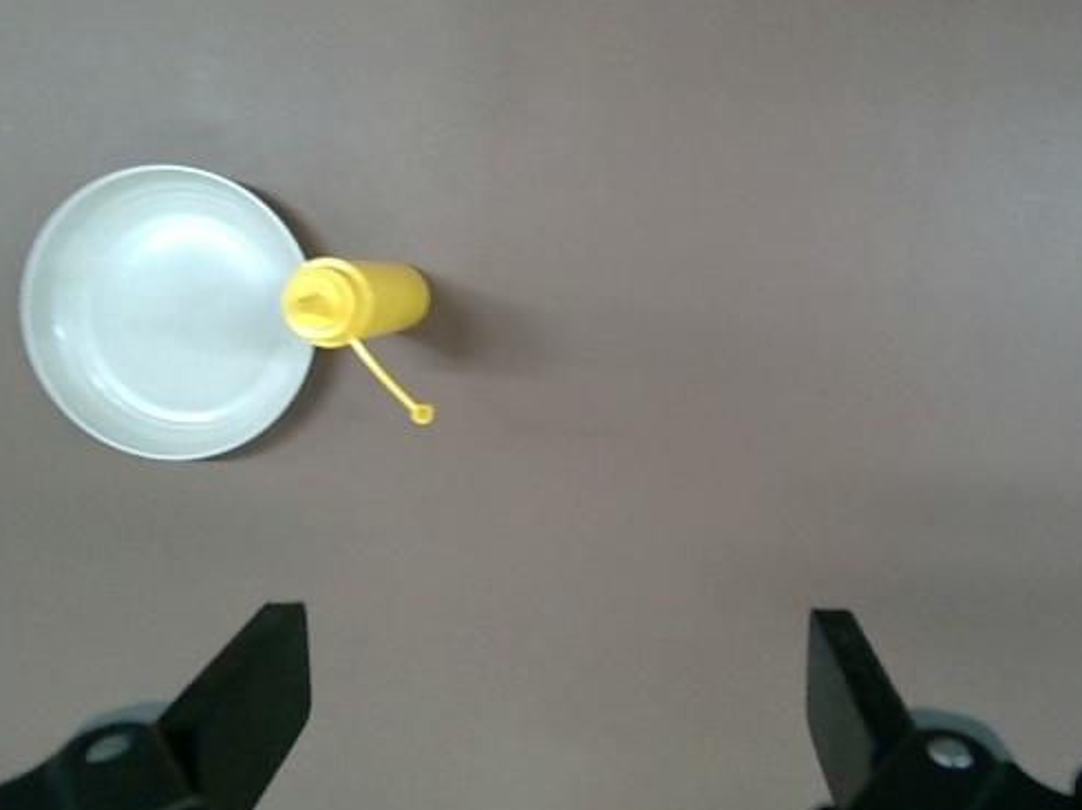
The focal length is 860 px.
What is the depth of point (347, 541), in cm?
60.2
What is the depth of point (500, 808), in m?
0.613
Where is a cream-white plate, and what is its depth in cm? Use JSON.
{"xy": [162, 345], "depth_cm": 58.7}
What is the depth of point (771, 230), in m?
0.582
